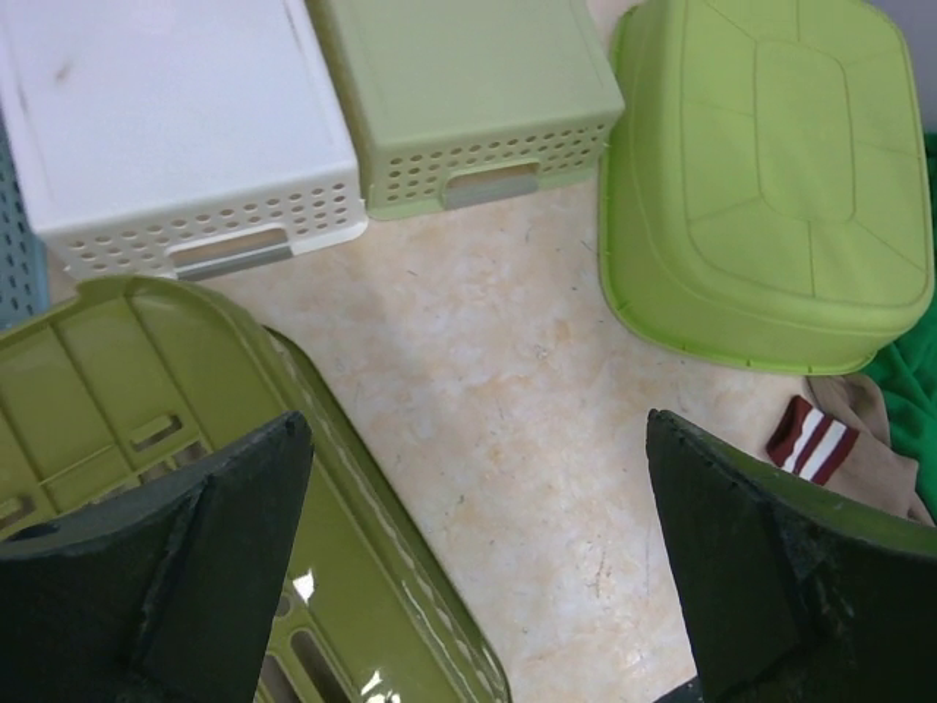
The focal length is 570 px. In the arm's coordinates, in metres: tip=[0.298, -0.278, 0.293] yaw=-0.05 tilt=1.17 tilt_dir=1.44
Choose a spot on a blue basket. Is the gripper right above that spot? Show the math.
Blue basket: pixel (24, 289)
Going straight down, the gripper lands at: (412, 487)
Error right in the picture ≈ -0.257 m
Error up in the picture ≈ 0.118 m
Picture right, in the arm's axes = (cos(yaw), sin(yaw)) = (cos(-0.05), sin(-0.05)) = (0.999, -0.050)
Picture up, in the arm's axes = (-sin(yaw), cos(yaw)) = (0.050, 0.999)
Move = error right * picture right + error up * picture up = -0.257 * (0.999, -0.050) + 0.118 * (0.050, 0.999) = (-0.251, 0.131) m
Goal = tip + move = (0.298, -0.278) + (-0.251, 0.131) = (0.047, -0.147) m
Distance to move = sqrt((-0.251)^2 + 0.131^2) = 0.283 m
Lined up (within 0.02 m)? 0.283 >= 0.02, so no
